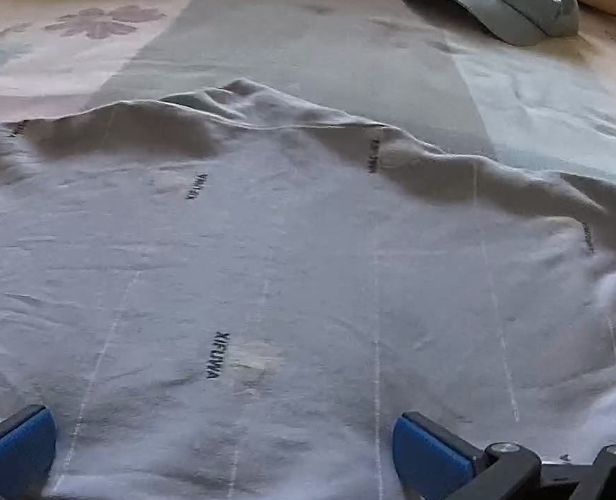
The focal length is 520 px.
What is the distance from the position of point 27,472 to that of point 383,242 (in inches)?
6.19

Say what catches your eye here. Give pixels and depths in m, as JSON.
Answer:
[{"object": "bed", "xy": [561, 106], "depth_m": 0.379}]

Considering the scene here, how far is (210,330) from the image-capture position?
0.170 m

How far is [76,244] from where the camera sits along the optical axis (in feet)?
0.630

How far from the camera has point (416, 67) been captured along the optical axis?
383mm

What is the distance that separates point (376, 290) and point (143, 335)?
8.5 centimetres

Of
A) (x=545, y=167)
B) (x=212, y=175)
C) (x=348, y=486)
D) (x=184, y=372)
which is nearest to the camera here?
(x=348, y=486)

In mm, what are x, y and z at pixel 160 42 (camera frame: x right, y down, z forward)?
(-110, -166, 379)

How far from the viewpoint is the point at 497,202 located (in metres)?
0.242

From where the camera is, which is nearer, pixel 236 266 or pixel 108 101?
pixel 236 266

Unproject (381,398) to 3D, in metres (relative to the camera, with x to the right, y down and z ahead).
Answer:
(0.024, 0.046, 0.159)

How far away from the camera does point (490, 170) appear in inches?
9.90

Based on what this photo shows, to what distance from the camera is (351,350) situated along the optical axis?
0.172 metres

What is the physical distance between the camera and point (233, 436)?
0.142 meters

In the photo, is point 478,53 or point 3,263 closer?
point 3,263

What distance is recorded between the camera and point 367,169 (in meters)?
0.250

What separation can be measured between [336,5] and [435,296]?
0.394 metres
